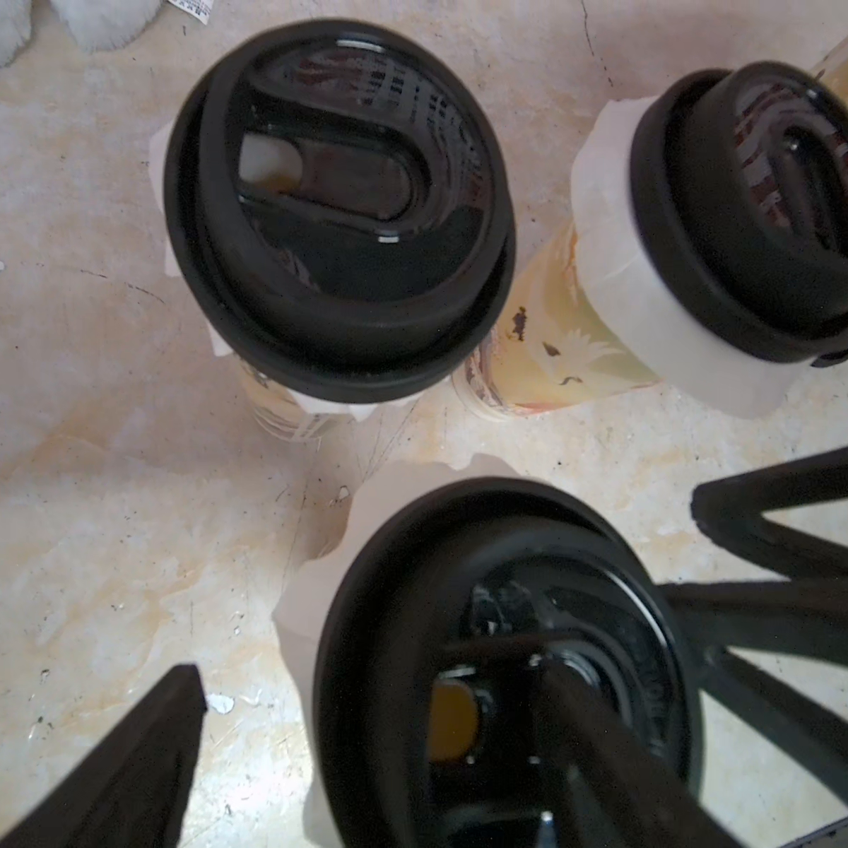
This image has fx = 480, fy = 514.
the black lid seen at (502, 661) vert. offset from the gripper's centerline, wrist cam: 1 cm up
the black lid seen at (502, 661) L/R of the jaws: right
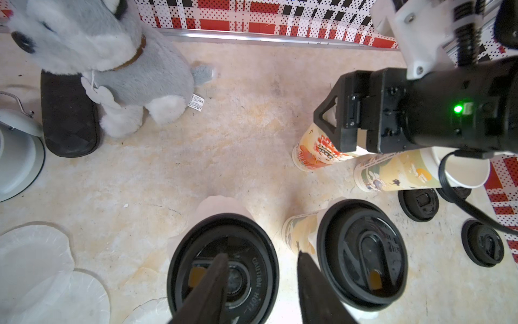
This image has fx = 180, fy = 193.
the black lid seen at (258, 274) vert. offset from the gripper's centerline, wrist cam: 5 cm down
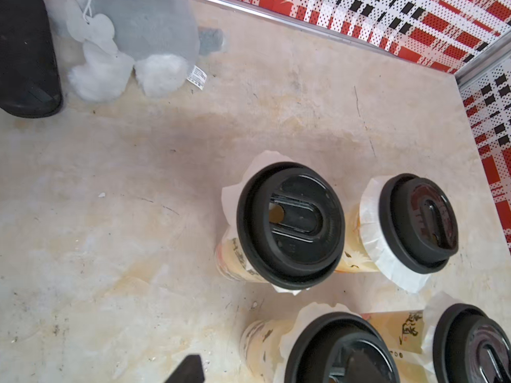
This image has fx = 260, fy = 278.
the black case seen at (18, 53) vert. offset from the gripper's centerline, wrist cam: 11 cm up
